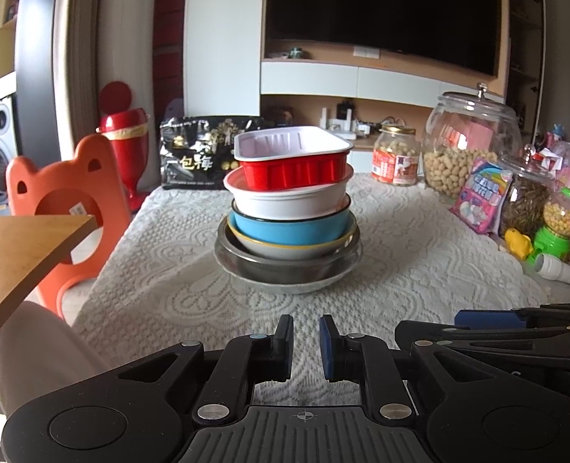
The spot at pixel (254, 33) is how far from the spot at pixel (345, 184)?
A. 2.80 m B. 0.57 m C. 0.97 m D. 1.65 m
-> D
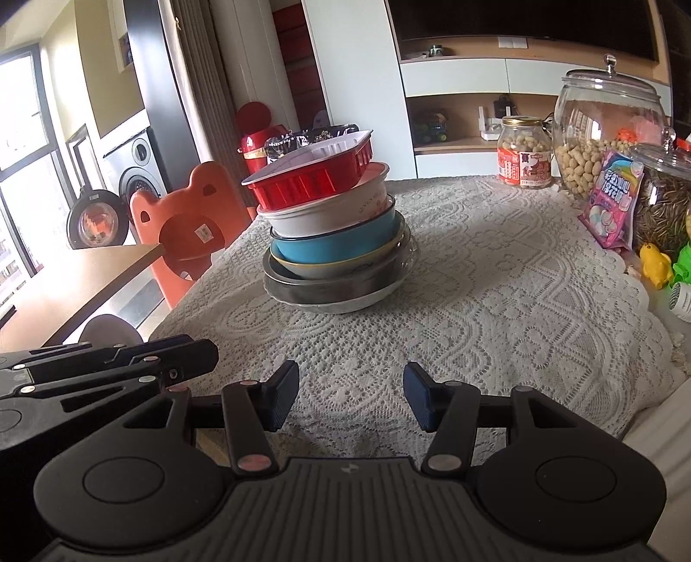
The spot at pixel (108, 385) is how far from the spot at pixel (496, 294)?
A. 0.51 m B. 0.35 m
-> B
